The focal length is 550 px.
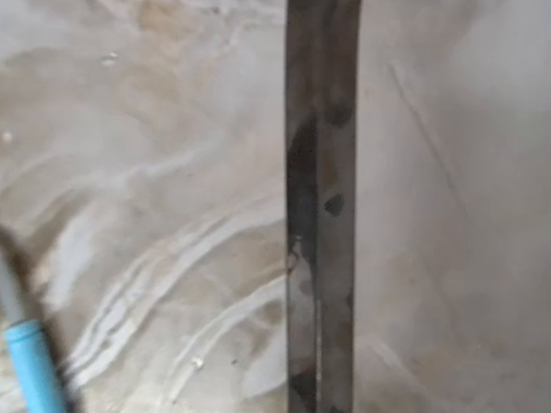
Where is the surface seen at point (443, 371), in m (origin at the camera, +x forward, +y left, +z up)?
(0.111, -0.036, -0.033)

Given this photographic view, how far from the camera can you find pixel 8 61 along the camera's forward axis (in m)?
0.126

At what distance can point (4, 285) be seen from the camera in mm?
124

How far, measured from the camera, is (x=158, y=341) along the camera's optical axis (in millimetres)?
123

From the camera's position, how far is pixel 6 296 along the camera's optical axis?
0.124 meters

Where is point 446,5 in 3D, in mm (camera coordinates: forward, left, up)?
(108, -34, 36)

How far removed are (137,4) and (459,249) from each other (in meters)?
0.081

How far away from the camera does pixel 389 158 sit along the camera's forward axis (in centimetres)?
11.1

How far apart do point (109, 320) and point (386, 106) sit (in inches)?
2.93

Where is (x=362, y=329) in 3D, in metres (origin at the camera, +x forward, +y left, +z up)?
(0.114, -0.019, -0.025)

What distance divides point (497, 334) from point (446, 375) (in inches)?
0.52

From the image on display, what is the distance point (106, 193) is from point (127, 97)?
20mm

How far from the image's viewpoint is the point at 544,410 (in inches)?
4.20

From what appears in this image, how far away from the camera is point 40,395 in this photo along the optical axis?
123mm

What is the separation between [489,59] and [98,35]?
8.0 cm

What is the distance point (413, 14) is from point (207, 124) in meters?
0.046

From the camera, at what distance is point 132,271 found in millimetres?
123

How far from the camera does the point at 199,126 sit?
119 millimetres
